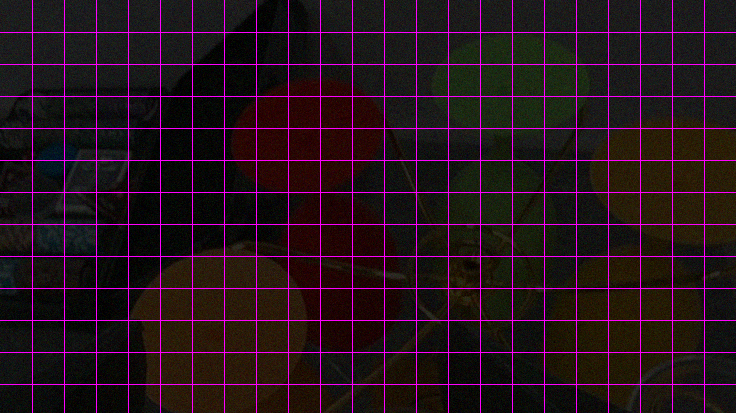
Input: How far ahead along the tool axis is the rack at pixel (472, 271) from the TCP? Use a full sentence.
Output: Only counting the approach direction, the rack at pixel (472, 271) is forward of the fingertip plane by 9.1 cm.
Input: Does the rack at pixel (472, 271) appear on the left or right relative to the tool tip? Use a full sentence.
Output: Relative to my fingers, the rack at pixel (472, 271) is on my right.
